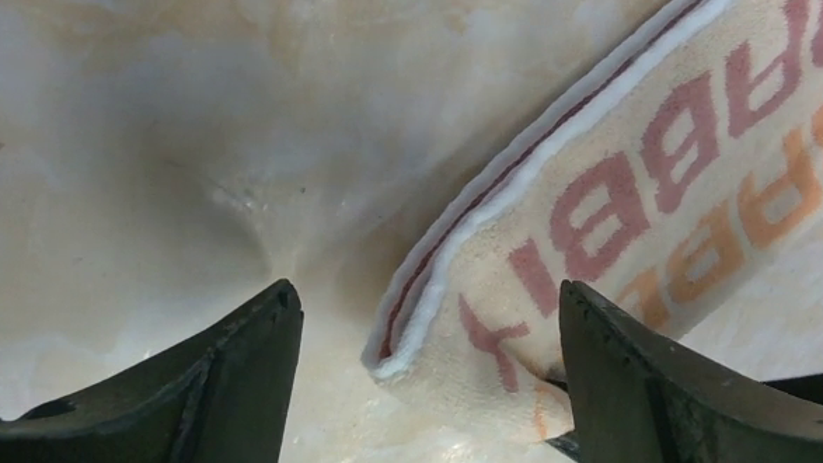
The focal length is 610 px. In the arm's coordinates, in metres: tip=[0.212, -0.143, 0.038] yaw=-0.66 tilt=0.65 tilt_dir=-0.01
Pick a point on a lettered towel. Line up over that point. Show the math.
Lettered towel: pixel (770, 93)
Going straight down, the gripper lands at: (375, 244)
Offset right in the picture: about 0.158 m
Offset up in the picture: about 0.023 m
Picture right, in the arm's axes = (cos(yaw), sin(yaw)) = (cos(-0.66), sin(-0.66)) = (0.790, -0.613)
Picture up, in the arm's axes = (-sin(yaw), cos(yaw)) = (0.613, 0.790)
Move = offset right * picture right + offset up * picture up = 0.158 * (0.790, -0.613) + 0.023 * (0.613, 0.790) = (0.139, -0.079) m
Goal = tip + move = (0.212, -0.143) + (0.139, -0.079) = (0.351, -0.222) m
Distance to move = sqrt(0.139^2 + (-0.079)^2) = 0.160 m
Already lined up (within 0.02 m)? 0.160 >= 0.02, so no
